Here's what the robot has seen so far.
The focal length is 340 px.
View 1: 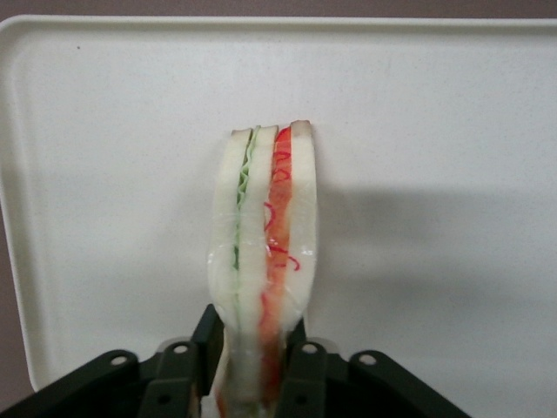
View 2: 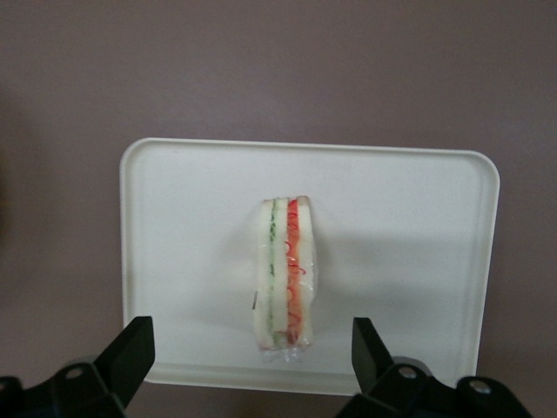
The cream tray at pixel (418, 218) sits 34.5 cm from the camera.
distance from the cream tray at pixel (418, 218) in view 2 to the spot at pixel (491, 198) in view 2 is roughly 7.5 cm
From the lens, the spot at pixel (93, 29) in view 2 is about 33.6 cm away.
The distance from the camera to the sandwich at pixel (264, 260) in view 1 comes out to 13.6 cm.
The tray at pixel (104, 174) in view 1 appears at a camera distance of 21.2 cm.
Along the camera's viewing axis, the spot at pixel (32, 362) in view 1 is 24.6 cm out.
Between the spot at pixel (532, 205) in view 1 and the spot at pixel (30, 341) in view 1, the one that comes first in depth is the spot at pixel (532, 205) in view 1.
